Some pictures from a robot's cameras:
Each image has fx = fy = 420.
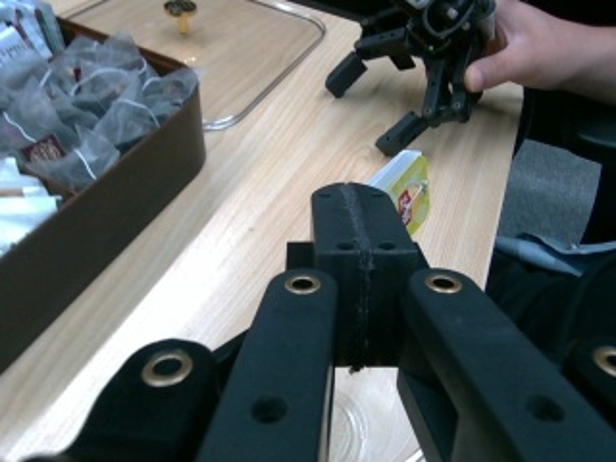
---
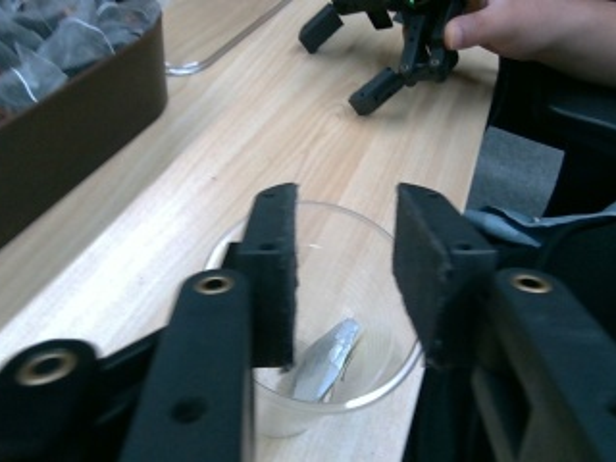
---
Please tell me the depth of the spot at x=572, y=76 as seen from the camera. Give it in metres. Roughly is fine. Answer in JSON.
{"answer_m": 0.36}

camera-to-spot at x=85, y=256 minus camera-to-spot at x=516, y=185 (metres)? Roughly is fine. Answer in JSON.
{"answer_m": -1.00}

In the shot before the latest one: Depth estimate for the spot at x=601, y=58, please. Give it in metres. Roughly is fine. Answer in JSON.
{"answer_m": 0.32}

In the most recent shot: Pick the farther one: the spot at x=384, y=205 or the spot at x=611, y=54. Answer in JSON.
{"answer": "spot at x=611, y=54"}

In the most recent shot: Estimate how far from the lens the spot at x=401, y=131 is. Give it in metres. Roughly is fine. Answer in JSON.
{"answer_m": 0.33}

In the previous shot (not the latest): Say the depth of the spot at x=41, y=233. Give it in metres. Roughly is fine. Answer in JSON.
{"answer_m": 0.20}

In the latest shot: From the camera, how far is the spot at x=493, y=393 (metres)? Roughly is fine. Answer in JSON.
{"answer_m": 0.07}

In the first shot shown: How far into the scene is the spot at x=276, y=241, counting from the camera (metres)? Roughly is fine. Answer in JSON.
{"answer_m": 0.28}

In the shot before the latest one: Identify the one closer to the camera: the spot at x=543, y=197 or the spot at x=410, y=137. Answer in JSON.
{"answer": "spot at x=410, y=137"}

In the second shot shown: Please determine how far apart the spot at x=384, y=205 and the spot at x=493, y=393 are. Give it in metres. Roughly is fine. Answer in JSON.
{"answer_m": 0.22}

